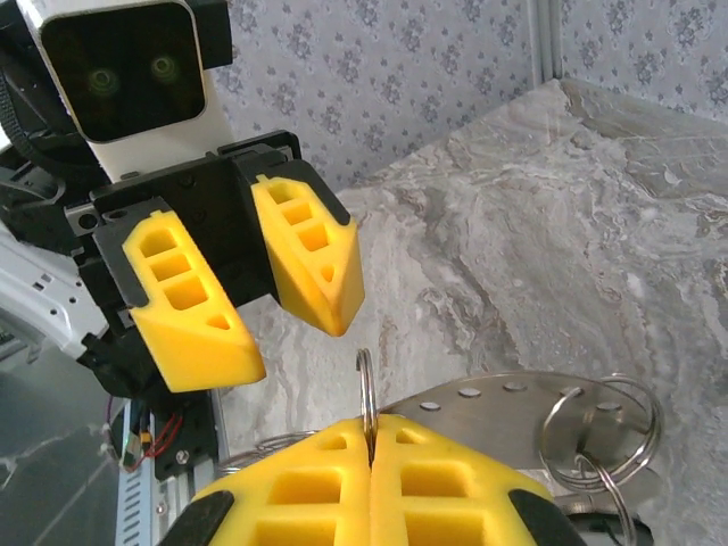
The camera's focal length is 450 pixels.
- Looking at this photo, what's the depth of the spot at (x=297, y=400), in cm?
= 48.4
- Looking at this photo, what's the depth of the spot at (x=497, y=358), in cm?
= 44.0
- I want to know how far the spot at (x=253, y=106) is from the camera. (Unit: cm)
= 68.4
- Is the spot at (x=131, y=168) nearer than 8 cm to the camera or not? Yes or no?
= No
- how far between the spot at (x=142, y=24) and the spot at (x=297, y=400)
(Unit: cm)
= 41.3
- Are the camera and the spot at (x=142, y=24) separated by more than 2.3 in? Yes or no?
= Yes
